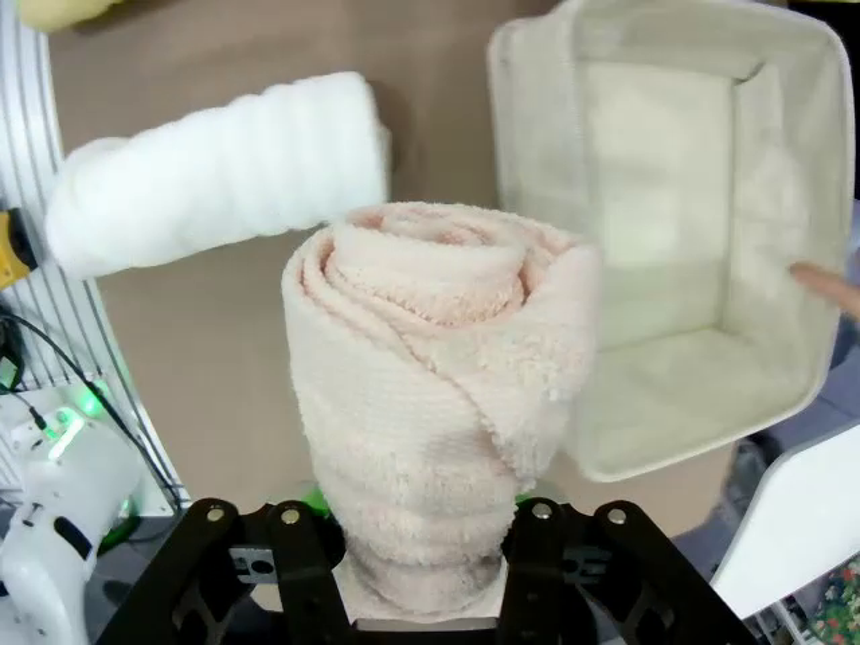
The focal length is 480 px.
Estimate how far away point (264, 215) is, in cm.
25.3
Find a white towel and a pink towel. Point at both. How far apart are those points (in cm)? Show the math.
White towel: pixel (222, 167), depth: about 22.9 cm
Pink towel: pixel (432, 378), depth: about 8.0 cm
Difference in the image plane: about 14.5 cm
Depth difference = 22.9 - 8.0 = 14.9 cm
Straight-line distance = sqrt(difference in the image plane^2 + depth difference^2) = sqrt(14.5^2 + 14.9^2) = 20.8 cm
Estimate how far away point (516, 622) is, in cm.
7.2
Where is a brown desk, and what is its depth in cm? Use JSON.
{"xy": [214, 350], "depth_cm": 35.4}
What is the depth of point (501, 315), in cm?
9.1
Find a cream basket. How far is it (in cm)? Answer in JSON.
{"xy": [531, 161], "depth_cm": 26.0}
